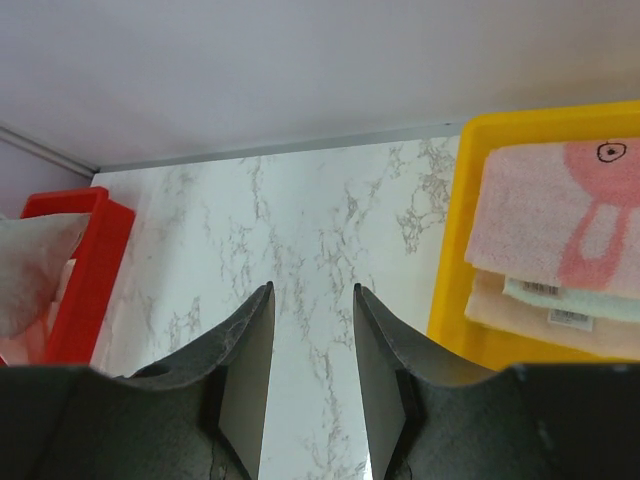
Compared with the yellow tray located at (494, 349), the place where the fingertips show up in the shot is higher.
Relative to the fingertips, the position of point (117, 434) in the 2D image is lower.
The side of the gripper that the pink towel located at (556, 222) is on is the right.
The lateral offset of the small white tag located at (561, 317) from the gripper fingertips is 190mm right.
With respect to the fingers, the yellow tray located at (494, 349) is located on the right.
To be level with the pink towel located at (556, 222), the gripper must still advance 124mm.
